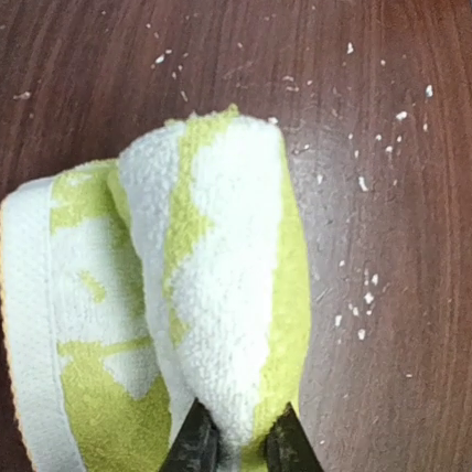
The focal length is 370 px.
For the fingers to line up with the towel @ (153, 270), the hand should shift 2 cm to the left.
